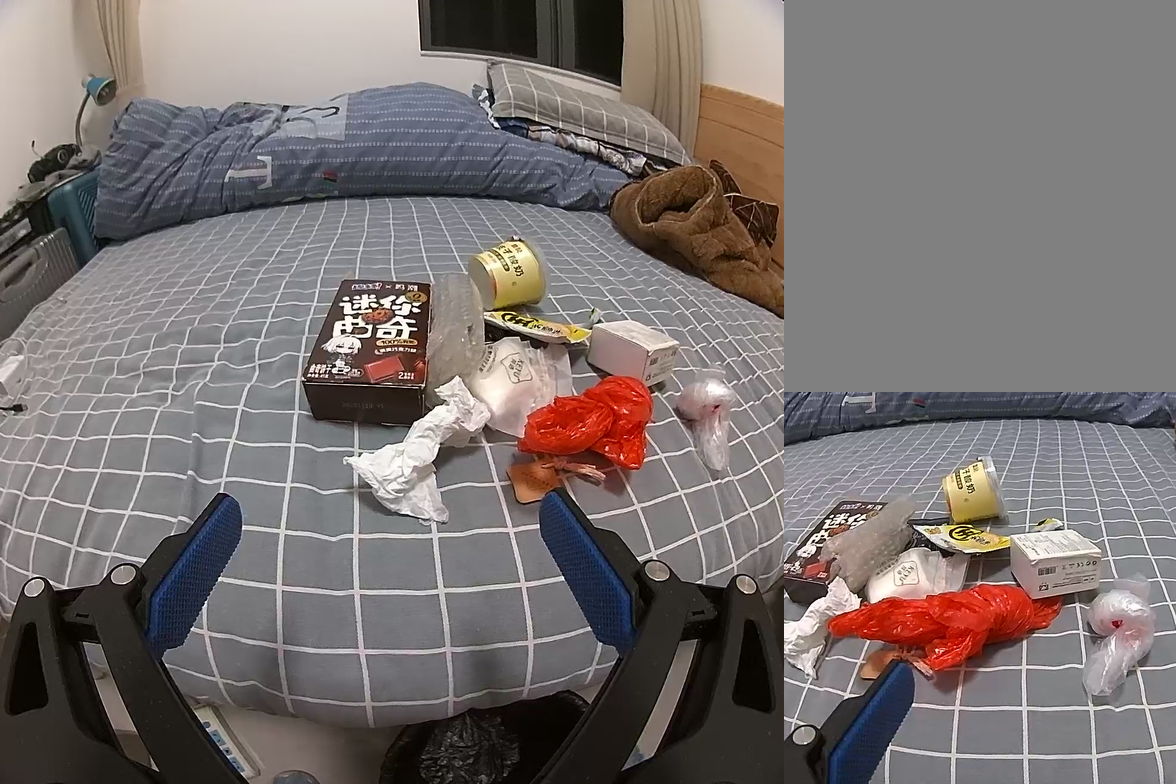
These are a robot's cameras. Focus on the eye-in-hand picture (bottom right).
The spot at pixel (1149, 437) or the white carton located at (1055, 563), farther from camera?
The spot at pixel (1149, 437).
In this picture, how far from the camera is the spot at pixel (907, 656), in cm?
29cm.
Taking depth into account, what's the distance between the white carton located at (1055, 563) and the spot at pixel (986, 453), in cm?
48cm.
Of the spot at pixel (1018, 616) and the spot at pixel (986, 453), which one is farther from the camera?
The spot at pixel (986, 453).
Now determine: the spot at pixel (1062, 710) or the spot at pixel (843, 519), which is farther from the camera?
The spot at pixel (843, 519).
How far from the camera would you say the spot at pixel (1000, 721) is, in cm?
23cm.
I'm wondering how far the spot at pixel (1000, 721) is from the spot at pixel (907, 656). Use cm.
10cm.
